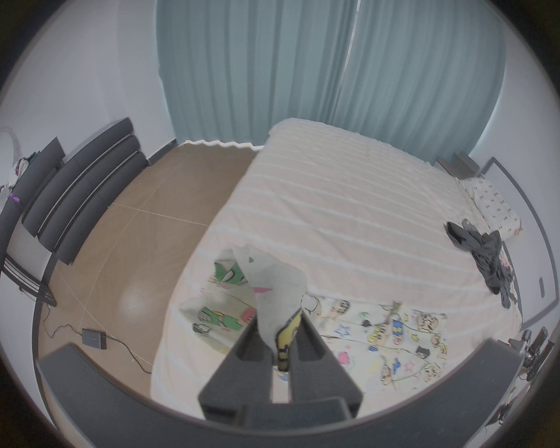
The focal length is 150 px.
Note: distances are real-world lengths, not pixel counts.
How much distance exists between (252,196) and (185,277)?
0.280 meters

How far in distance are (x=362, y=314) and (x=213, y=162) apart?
61.09 inches

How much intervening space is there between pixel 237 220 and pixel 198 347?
0.957 feet

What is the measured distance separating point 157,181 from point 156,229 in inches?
23.19

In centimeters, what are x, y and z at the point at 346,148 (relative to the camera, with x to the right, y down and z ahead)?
(36.4, -41.0, 72.6)

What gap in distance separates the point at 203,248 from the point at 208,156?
1.416 metres

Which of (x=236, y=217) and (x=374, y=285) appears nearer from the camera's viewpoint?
(x=374, y=285)

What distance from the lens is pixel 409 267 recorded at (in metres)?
0.331

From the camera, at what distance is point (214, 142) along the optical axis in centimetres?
152.2

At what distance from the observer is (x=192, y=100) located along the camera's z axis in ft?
3.608

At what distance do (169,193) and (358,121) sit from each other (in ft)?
5.467

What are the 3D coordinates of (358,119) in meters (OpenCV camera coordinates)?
(0.681, -0.892, 1.039)

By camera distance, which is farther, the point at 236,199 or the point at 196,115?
the point at 196,115

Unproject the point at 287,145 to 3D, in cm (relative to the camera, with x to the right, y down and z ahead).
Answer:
(4.2, -37.3, 66.9)

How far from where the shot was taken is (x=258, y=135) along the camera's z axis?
1389 millimetres

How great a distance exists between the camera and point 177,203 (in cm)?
96.5

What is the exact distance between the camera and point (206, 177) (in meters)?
1.169

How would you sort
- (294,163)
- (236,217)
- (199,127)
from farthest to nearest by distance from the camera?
(199,127) > (294,163) > (236,217)

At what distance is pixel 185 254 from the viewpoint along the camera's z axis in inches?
29.32

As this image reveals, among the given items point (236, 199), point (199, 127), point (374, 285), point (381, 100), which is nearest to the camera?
point (374, 285)

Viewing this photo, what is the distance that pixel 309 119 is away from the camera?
1150mm

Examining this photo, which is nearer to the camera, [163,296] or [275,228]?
[275,228]

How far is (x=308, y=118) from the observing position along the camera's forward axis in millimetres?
1144
